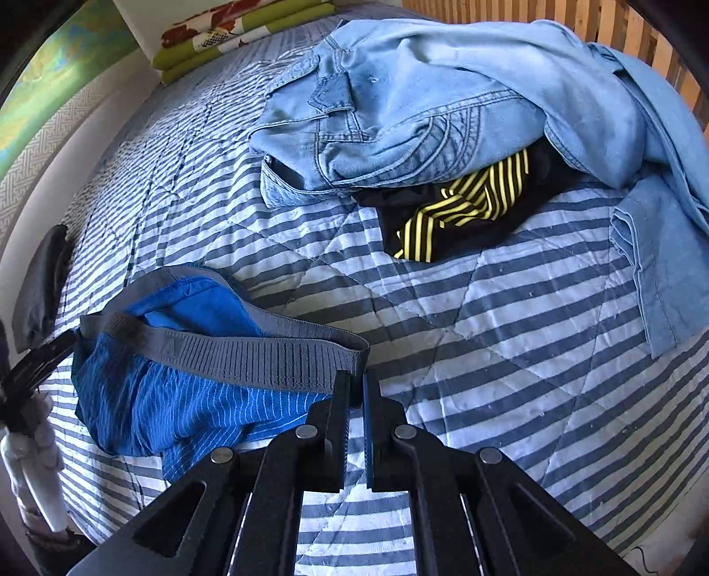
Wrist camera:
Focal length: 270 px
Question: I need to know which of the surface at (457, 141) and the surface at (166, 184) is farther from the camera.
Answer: the surface at (166, 184)

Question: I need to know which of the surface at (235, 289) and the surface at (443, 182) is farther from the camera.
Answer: the surface at (235, 289)

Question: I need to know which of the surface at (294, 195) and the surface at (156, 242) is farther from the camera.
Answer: the surface at (156, 242)

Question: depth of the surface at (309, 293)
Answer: 19.1 cm

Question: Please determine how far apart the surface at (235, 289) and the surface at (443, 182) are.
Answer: 17.4 cm

